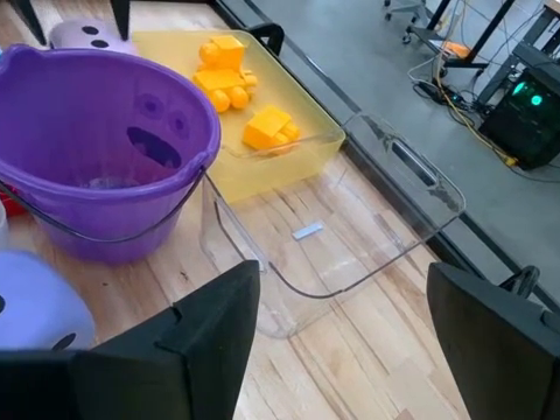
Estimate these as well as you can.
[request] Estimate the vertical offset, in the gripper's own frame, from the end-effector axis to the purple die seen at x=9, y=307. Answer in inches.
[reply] down 3.1
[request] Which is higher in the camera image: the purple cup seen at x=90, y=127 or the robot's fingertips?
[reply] the purple cup seen at x=90, y=127
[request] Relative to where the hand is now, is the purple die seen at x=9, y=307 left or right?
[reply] left
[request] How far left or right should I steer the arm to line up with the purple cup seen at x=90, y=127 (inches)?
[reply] left 8.5
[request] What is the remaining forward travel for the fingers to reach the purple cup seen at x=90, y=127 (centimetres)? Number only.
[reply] 26.1
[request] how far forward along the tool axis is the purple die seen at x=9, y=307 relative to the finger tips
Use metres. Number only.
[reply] 0.096
